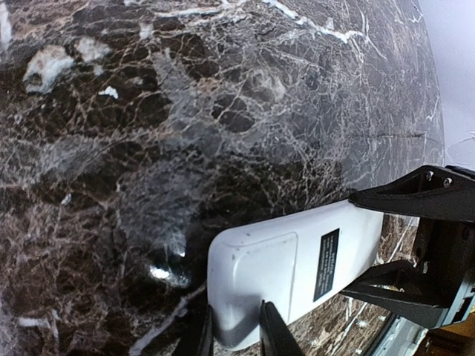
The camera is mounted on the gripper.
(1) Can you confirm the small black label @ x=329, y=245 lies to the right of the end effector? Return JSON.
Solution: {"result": true}
